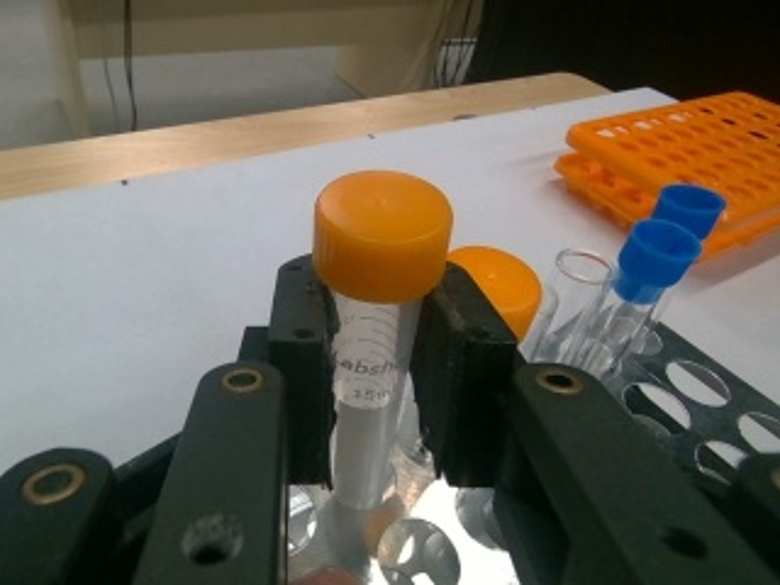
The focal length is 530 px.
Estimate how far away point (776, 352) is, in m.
0.296
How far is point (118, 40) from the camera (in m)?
1.359
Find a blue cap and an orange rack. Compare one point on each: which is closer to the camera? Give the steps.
Blue cap: pixel (661, 249), depth ≈ 13.3 cm
Orange rack: pixel (730, 142), depth ≈ 39.0 cm
Comparison: 13.3 < 39.0
Closer to the camera: blue cap
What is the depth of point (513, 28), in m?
1.408
